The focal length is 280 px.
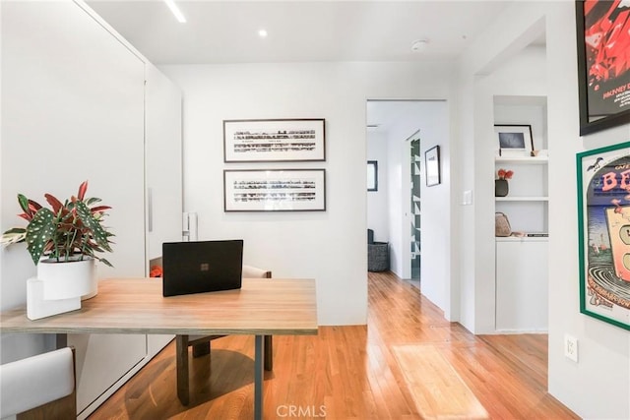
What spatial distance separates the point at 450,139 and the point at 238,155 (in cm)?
220

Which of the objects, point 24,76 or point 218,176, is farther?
point 218,176

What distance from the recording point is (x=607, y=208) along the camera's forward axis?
1.42m

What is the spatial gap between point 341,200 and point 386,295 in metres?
1.75

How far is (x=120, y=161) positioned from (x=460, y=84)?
3101mm

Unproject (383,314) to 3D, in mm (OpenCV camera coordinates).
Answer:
(775, 1182, 3221)

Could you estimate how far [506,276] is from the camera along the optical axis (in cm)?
268

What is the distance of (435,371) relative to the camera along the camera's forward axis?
2.09m

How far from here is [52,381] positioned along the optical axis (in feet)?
3.01

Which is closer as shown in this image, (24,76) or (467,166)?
(24,76)

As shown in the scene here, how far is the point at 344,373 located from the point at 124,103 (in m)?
2.46

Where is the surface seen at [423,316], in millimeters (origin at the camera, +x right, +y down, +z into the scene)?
(1202, 1175, 3143)

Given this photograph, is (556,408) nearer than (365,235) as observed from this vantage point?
Yes

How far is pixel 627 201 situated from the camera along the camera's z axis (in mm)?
1331

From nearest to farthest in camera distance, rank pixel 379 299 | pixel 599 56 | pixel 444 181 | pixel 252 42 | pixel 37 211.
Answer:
pixel 37 211, pixel 599 56, pixel 252 42, pixel 444 181, pixel 379 299

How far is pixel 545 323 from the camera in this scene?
2.70m

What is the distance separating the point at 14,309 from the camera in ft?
4.12

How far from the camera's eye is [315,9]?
2127mm

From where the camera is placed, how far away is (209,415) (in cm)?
163

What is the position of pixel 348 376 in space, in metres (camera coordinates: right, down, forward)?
(0.24, 1.18, 2.02)

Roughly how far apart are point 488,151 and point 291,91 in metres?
2.00

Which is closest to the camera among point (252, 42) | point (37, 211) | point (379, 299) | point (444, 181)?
point (37, 211)

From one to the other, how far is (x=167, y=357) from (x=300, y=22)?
9.57 ft
